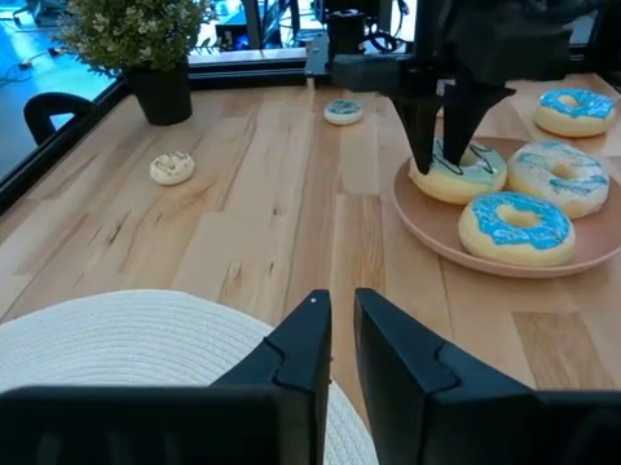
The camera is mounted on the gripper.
1. camera to the spot at x=95, y=408 distance pls
Reply in plain English.
The spot at x=95, y=408 sits about 1.4 inches away.
2. Find out if the pink plate at pixel x=595, y=238 is farther than 8 inches from the camera
(yes/no)
yes
3. When you look at this photo, can you tell me which of the two, the spot at x=320, y=362 or the spot at x=534, y=212, is positioned farther away from the camera that took it? Reply in plain English.
the spot at x=534, y=212
4. Is the spot at x=202, y=266 less than 7.8 inches from the camera? (yes/no)
no
5. Let me know the depth of the spot at x=317, y=271. Reply in plain English.
It's about 13.5 inches away.
6. Give me the range from the camera to the spot at x=441, y=213. Reply in plain English.
I'd say 14.5 inches.
